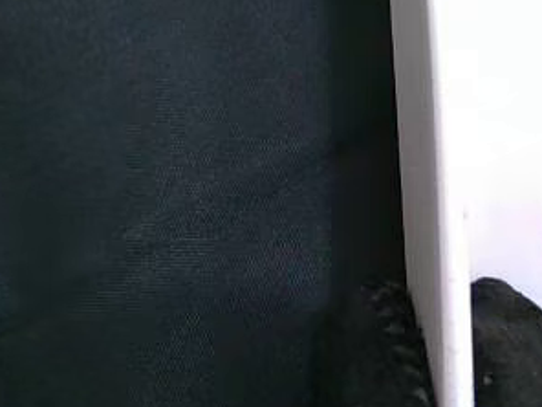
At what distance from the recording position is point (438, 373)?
0.07m

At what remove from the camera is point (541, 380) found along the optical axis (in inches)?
2.61

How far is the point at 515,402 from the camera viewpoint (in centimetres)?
6.4

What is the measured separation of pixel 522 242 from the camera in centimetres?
12.4
